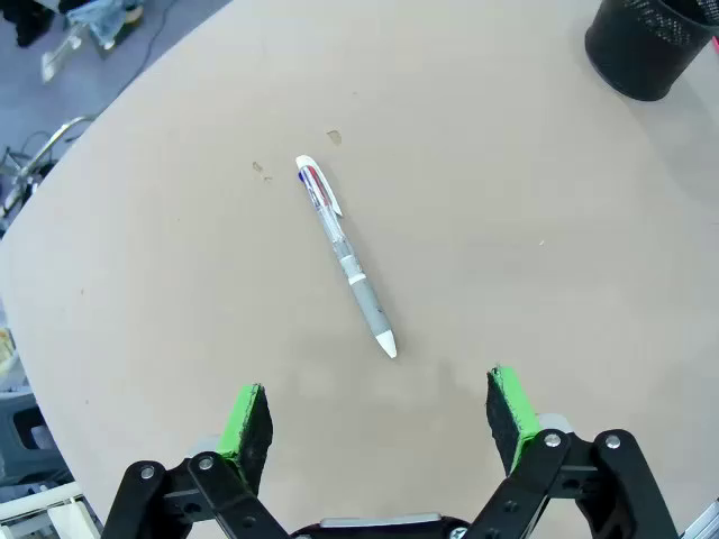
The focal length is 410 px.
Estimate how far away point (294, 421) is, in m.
0.250
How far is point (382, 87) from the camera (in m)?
0.264
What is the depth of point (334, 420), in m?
0.246
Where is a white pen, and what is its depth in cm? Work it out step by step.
Pixel: (346, 256)
Edge pixels: (302, 155), (395, 356)
Span in the image = sqrt((395 - 302)**2 + (356 - 155)**2) = 221 px
Actual span ~ 14.2 cm
Distance from the camera = focal length * actual span / span in the image = 410 * 14.2 / 221 = 26.3 cm
